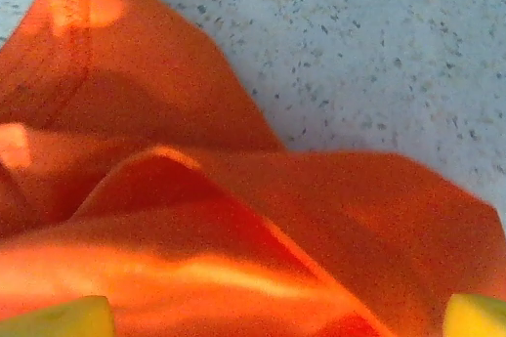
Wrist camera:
With respect to the gripper tips, the lateral displacement of the stitched hem @ <65, 4> is 7.4 centimeters left.
For pointing at the stitched hem @ <65, 4>, the required shift in the wrist image is up.
